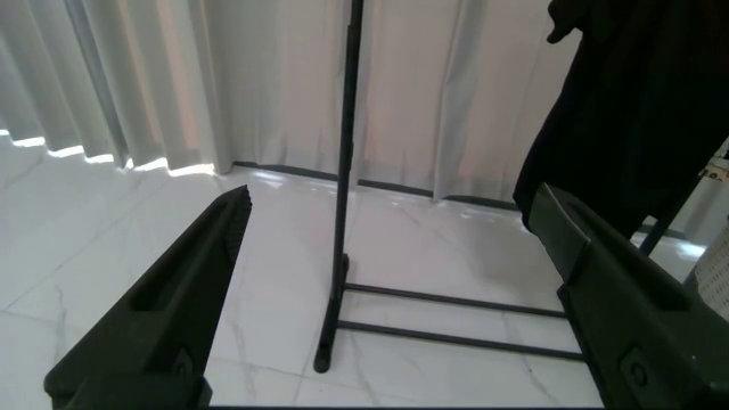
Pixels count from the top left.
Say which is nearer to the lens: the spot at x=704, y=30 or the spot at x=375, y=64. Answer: spot at x=704, y=30
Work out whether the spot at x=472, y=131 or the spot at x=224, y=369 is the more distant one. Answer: spot at x=472, y=131
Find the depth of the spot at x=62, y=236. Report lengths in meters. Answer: 1.20
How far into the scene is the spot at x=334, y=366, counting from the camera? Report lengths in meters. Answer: 0.92
